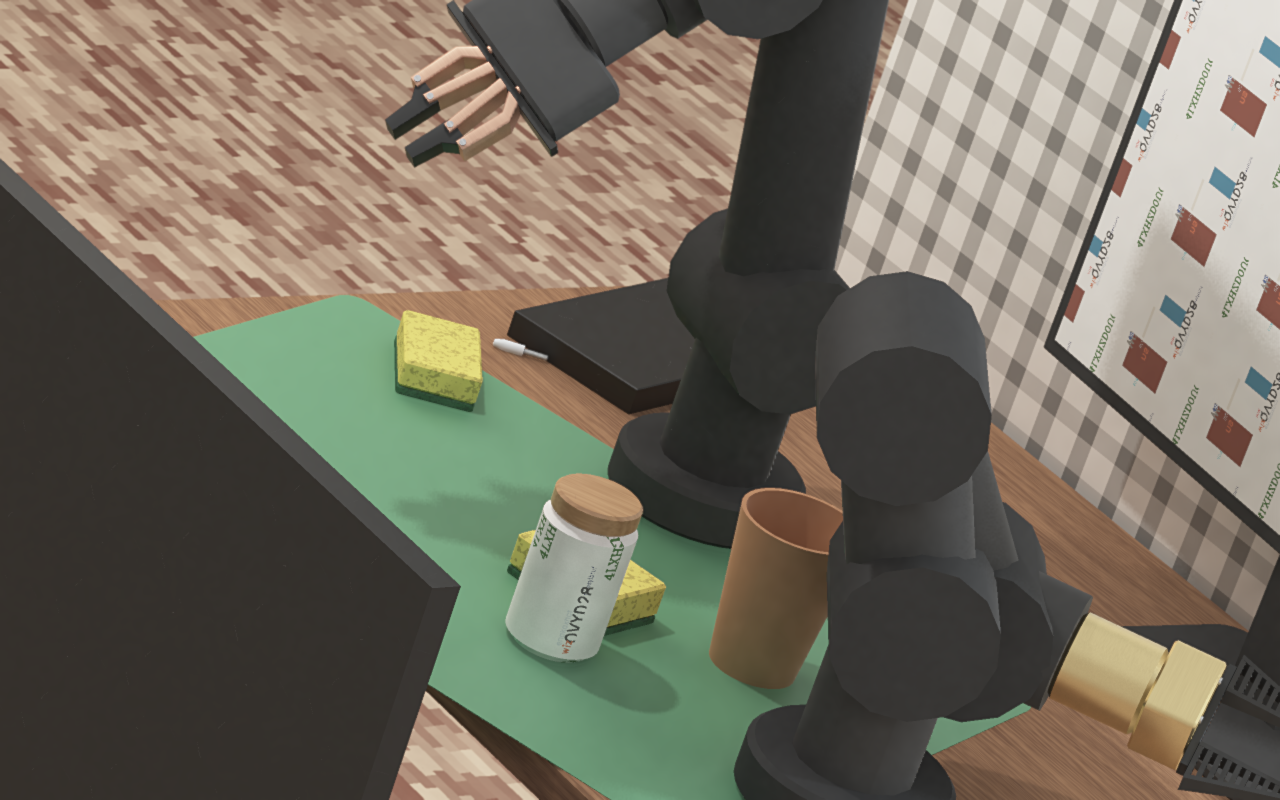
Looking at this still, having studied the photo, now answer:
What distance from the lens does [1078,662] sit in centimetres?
365.1

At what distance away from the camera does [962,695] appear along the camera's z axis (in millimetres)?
3573

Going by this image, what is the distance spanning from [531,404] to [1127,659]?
592 millimetres

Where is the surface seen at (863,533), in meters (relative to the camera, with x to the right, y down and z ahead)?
(0.137, 0.082, 3.560)

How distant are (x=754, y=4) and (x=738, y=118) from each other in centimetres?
333.5

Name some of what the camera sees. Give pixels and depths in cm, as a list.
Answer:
- jar (574, 568): 369.7 cm
- plug (517, 349): 413.8 cm

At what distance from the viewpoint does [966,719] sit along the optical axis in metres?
3.66

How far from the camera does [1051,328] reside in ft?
13.53

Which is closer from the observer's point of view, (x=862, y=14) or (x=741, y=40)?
(x=862, y=14)

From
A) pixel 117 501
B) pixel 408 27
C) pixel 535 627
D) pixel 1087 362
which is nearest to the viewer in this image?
pixel 117 501

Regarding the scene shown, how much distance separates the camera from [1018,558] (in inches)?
144.18

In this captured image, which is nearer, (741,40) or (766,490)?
(766,490)

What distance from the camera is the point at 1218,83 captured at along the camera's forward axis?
3983mm

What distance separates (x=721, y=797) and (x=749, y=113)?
50.2 cm

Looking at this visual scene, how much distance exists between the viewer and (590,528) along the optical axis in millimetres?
3688

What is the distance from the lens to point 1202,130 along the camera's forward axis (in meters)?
4.00

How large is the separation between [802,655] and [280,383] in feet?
1.43

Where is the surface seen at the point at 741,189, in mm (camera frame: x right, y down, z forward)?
(68, -141, 3890)
